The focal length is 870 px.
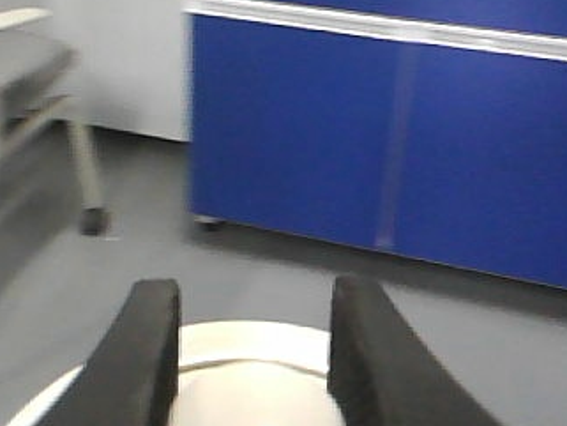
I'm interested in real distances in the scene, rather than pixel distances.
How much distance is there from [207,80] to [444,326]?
2.005ft

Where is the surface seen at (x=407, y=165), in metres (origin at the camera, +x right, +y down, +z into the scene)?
(0.214, -0.084, 1.538)

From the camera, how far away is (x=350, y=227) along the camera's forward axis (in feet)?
5.410

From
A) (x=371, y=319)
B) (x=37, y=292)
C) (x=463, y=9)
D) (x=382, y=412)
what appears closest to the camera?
(x=382, y=412)

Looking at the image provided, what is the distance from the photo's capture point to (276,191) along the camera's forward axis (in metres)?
1.655

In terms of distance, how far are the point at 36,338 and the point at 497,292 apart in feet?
2.782

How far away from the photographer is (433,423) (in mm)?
85

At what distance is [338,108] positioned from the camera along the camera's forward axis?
4.975 ft

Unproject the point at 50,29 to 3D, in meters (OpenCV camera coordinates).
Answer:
(-0.545, -0.428, 2.002)

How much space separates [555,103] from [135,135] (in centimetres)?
110.7

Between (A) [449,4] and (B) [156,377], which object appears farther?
(A) [449,4]

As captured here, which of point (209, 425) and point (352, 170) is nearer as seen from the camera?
point (209, 425)

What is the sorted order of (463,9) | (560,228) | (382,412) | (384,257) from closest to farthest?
(382,412), (463,9), (560,228), (384,257)

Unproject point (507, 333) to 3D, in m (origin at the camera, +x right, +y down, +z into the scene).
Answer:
(0.394, 0.210, 1.603)

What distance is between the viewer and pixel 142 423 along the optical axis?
84 mm

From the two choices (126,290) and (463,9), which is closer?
(463,9)

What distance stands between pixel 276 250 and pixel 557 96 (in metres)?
0.649

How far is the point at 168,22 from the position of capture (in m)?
1.904

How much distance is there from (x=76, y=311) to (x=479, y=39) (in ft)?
2.799

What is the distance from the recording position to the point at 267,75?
4.991 ft

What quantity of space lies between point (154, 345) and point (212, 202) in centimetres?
162.3

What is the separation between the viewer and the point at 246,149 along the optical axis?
5.325ft

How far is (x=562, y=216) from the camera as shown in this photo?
4.926 ft
